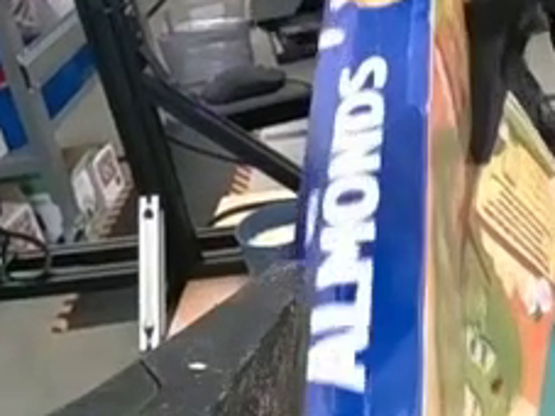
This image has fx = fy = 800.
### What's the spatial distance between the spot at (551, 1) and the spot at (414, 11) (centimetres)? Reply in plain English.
About 9.1 cm, straight-line.

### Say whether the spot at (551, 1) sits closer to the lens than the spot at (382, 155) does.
No

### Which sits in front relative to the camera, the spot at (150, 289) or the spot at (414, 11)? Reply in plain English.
It's the spot at (414, 11).

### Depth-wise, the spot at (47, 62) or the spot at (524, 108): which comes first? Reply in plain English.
The spot at (524, 108), by the look of it.

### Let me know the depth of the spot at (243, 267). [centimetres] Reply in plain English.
90.3 cm.

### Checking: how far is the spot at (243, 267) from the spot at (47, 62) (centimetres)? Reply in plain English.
roughly 211.3 cm

